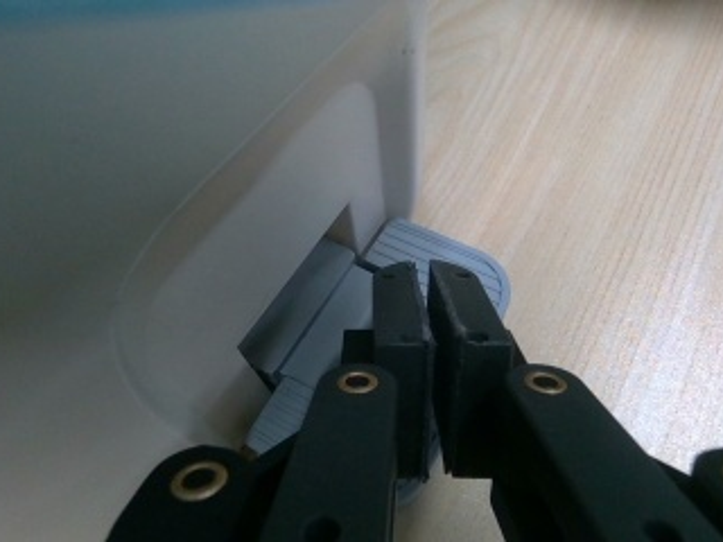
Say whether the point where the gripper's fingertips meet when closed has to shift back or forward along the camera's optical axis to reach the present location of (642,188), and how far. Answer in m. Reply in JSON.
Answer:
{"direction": "forward", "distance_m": 0.030}

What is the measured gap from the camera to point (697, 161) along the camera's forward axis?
146 millimetres

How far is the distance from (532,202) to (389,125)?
0.06 meters

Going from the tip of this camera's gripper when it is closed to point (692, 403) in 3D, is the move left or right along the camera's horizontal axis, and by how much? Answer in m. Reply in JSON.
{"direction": "right", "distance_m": 0.061}

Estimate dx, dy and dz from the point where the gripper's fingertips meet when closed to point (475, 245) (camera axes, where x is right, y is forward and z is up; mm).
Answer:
(20, 28, 15)

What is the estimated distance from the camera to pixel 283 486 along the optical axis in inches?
1.89

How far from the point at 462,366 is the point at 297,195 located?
3.9cm

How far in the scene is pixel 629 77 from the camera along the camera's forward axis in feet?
0.56

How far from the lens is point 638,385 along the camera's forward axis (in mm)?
111

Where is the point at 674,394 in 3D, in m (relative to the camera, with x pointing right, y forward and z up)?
(0.072, 0.109, -0.028)

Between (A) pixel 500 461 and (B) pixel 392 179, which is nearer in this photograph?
(A) pixel 500 461

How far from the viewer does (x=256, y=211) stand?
0.248ft

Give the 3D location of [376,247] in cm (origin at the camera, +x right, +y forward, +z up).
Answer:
(0.4, 11.9, 0.6)

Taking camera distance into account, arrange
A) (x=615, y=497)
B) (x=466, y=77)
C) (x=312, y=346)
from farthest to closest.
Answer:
(x=466, y=77) > (x=312, y=346) > (x=615, y=497)

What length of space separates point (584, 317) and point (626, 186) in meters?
0.05

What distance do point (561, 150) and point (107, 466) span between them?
14.8 cm

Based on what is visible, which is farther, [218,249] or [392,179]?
[392,179]

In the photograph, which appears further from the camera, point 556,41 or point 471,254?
point 556,41

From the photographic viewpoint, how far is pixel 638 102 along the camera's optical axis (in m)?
0.16

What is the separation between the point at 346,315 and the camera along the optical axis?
108 mm

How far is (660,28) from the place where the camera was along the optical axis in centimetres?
18.4

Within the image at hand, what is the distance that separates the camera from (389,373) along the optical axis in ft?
0.22

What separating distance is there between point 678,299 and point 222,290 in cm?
11.2

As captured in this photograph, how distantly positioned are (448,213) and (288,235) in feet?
0.24

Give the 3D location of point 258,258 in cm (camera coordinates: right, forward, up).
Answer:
(-1.7, 8.3, 0.2)

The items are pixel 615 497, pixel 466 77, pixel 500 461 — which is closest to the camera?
pixel 615 497

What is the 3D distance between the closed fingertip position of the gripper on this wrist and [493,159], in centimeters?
7.0
